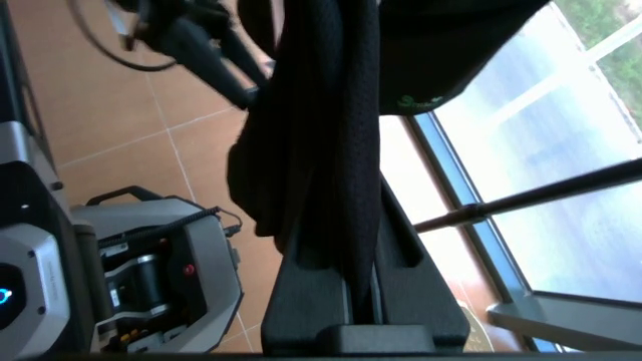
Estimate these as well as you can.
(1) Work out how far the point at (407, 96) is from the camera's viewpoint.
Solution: Measured from the camera, the point at (407, 96) is 657 millimetres away.
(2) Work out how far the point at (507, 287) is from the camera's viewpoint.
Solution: Measured from the camera, the point at (507, 287) is 1254 millimetres away.
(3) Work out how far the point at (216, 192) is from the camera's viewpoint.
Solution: Measured from the camera, the point at (216, 192) is 1202 millimetres away.
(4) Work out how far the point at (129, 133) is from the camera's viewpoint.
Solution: Measured from the camera, the point at (129, 133) is 1203 millimetres away.
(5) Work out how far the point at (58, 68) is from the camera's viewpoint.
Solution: Measured from the camera, the point at (58, 68) is 1213 millimetres away.
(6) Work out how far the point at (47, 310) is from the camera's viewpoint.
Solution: Measured from the camera, the point at (47, 310) is 331 millimetres away.
